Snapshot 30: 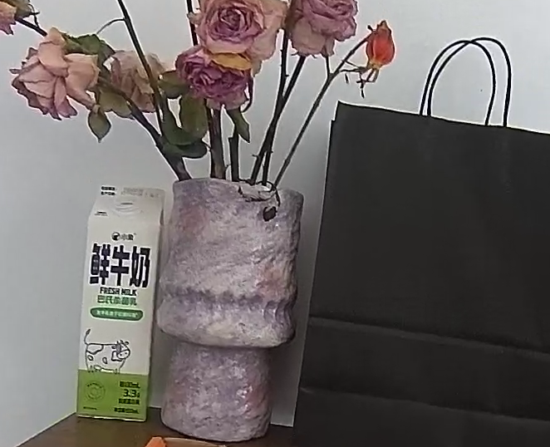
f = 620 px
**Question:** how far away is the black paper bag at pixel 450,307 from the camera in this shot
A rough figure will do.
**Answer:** about 53 cm

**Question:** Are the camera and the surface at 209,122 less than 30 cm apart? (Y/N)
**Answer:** N

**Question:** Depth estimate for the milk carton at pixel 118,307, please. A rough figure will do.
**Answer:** about 58 cm

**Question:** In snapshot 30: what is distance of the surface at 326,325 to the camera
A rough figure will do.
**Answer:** about 54 cm

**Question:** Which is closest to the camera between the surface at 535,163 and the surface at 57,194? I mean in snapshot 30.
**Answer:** the surface at 535,163

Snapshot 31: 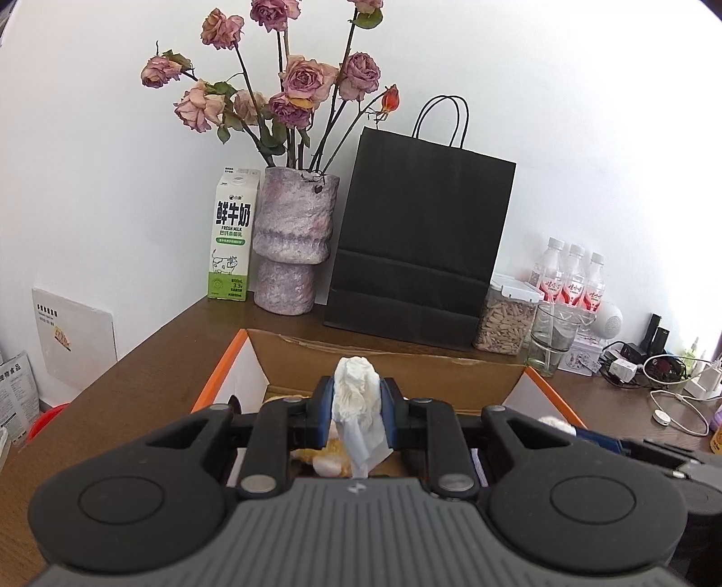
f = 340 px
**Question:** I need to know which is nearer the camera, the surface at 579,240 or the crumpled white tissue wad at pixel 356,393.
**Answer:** the crumpled white tissue wad at pixel 356,393

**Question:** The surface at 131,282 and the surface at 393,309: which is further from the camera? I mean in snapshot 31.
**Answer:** the surface at 131,282

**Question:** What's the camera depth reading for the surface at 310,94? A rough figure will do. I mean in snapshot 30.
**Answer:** about 65 cm

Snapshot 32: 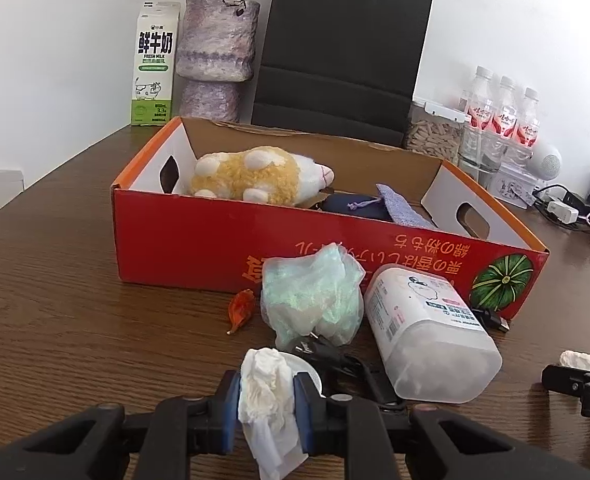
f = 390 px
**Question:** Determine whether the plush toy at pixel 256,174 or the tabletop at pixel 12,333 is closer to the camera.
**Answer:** the tabletop

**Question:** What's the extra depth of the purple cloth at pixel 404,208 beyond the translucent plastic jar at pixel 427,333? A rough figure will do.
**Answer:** about 16 cm

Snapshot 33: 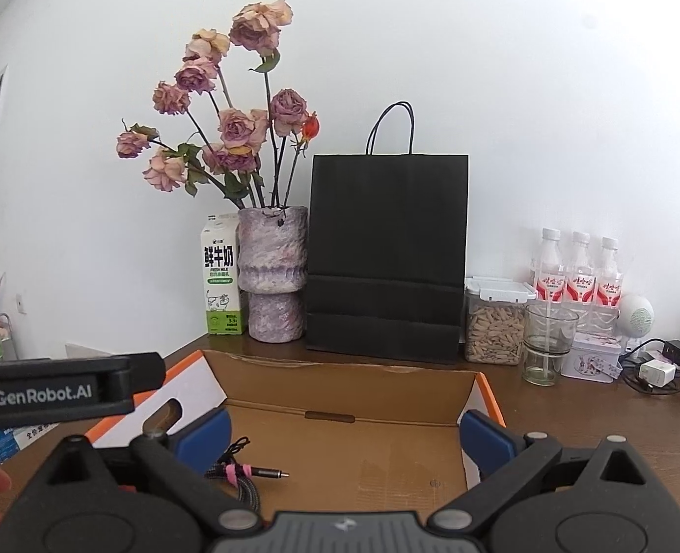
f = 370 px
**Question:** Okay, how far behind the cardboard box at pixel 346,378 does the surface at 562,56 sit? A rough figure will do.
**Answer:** about 12 cm

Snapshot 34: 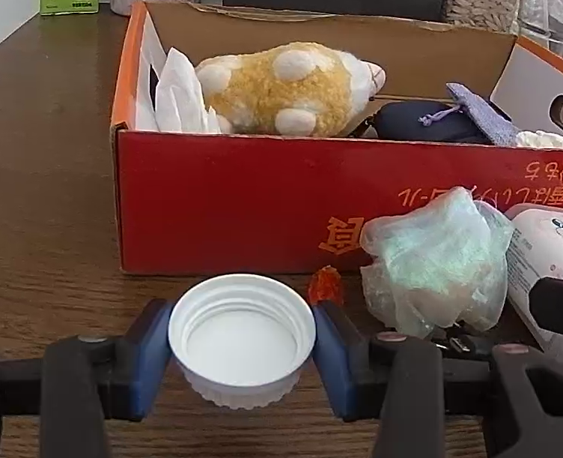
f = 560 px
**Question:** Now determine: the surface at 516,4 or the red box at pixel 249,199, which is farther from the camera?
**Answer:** the surface at 516,4

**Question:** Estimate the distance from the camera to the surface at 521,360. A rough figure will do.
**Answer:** about 10 cm

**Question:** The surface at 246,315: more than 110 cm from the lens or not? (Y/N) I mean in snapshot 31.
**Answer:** N

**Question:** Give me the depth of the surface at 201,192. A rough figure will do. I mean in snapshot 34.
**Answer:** about 22 cm

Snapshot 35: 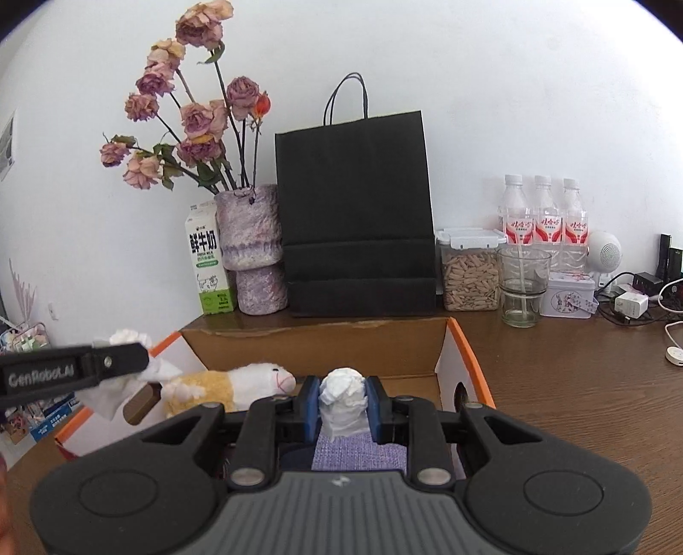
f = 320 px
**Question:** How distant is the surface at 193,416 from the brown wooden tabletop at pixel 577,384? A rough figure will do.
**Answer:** about 36 cm

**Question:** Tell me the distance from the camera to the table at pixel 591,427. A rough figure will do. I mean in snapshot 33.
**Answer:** about 34 cm

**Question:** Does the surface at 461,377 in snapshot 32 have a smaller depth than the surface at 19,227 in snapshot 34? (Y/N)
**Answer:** Y

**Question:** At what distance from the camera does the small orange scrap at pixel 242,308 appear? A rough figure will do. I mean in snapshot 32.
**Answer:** about 24 cm

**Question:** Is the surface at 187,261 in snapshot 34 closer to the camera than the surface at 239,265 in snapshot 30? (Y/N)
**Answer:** Y

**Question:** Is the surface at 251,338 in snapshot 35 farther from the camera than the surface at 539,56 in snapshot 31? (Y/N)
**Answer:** N

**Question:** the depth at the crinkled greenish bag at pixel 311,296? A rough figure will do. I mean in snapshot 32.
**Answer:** about 20 cm

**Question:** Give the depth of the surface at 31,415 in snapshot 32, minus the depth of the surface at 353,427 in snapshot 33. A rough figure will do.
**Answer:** -23 cm

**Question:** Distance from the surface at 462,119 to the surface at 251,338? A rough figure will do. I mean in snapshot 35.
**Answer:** about 51 cm

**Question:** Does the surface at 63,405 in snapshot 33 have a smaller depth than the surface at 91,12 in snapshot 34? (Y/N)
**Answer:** Y

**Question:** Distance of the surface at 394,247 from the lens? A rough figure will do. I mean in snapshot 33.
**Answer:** about 55 cm

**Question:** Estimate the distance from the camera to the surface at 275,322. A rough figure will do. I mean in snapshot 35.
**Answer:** about 56 cm

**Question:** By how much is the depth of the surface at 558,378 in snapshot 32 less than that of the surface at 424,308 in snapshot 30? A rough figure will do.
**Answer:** 32 cm

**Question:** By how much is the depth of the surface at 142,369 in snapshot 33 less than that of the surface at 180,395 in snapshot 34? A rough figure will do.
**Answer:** 4 cm

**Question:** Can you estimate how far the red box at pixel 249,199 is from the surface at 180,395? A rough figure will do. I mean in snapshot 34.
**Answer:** about 8 cm

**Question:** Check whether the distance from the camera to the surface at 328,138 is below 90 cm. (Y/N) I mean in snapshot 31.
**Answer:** Y

